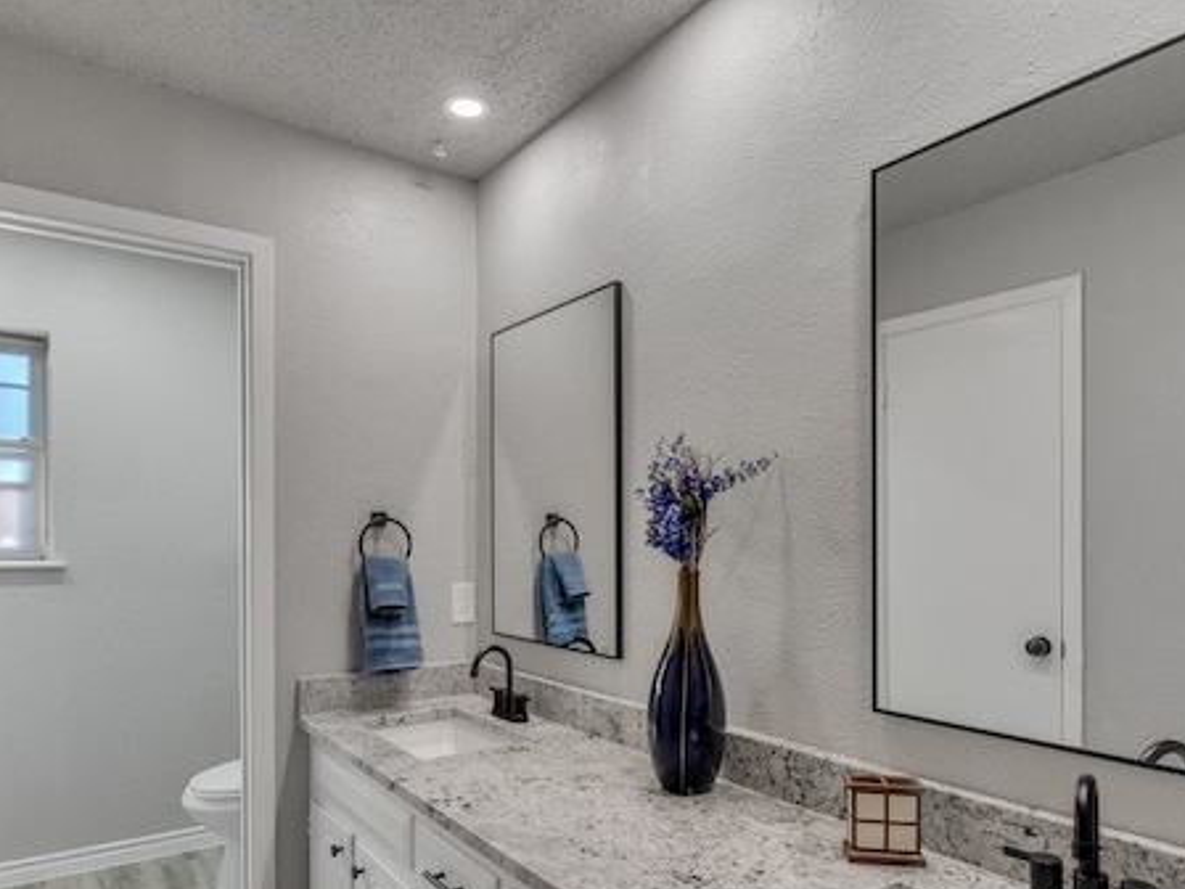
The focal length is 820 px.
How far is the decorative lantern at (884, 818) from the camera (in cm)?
128.3
